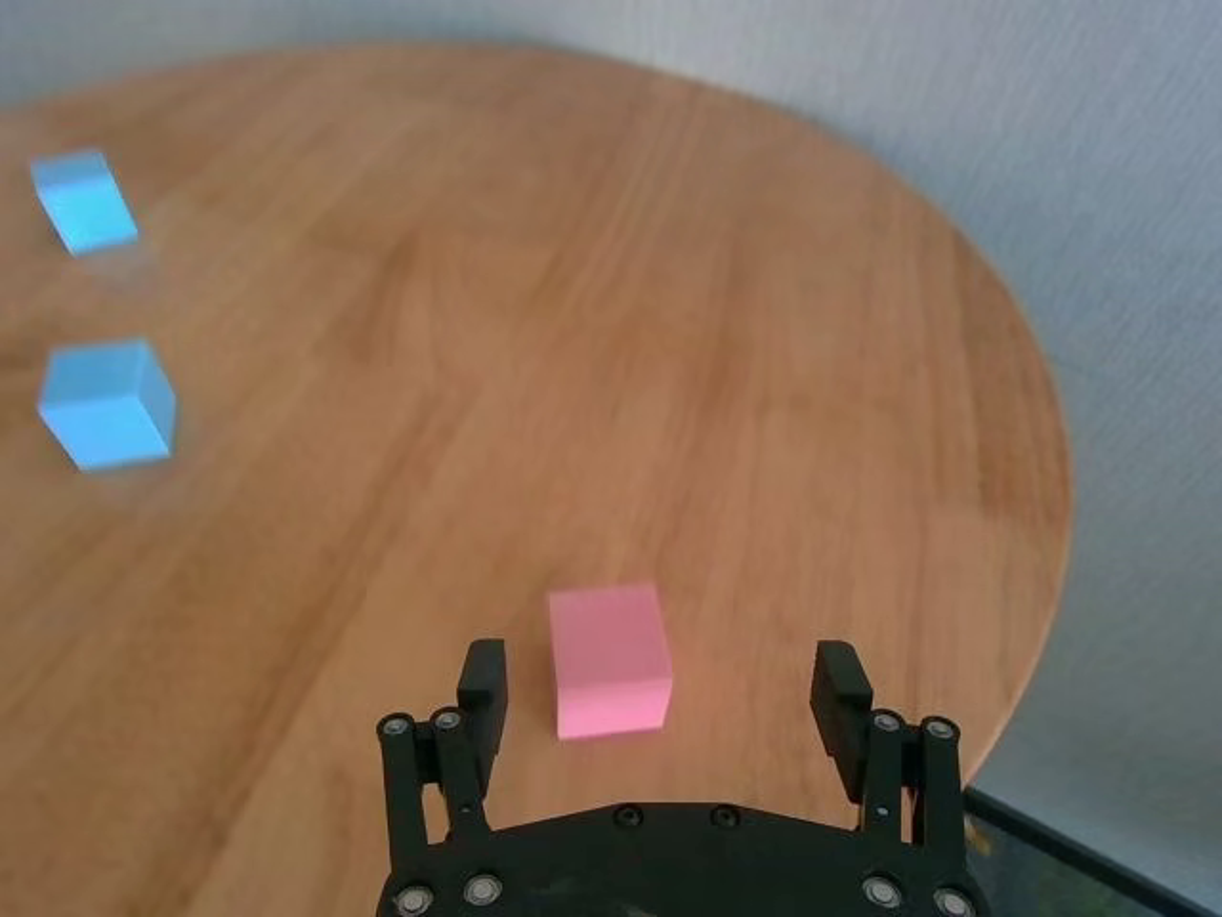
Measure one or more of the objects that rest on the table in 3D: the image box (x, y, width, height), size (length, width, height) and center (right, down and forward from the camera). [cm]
1. pink cube: [548, 585, 124, 154], [3.1, 2.9, 3.0], [-0.1, 5.9, 21.0] cm

